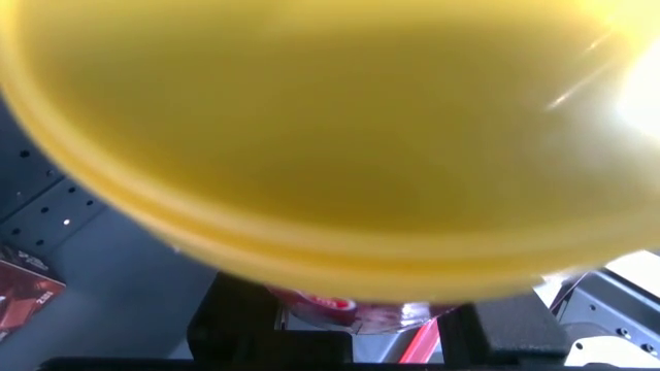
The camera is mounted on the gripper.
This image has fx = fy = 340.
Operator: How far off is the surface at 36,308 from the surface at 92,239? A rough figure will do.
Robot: 7 centimetres.
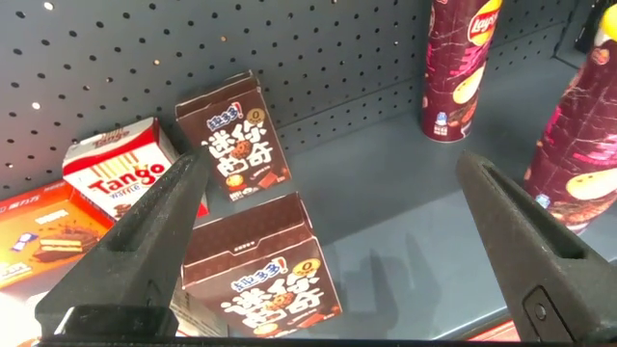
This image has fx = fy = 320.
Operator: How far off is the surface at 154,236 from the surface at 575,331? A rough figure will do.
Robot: 10 centimetres.
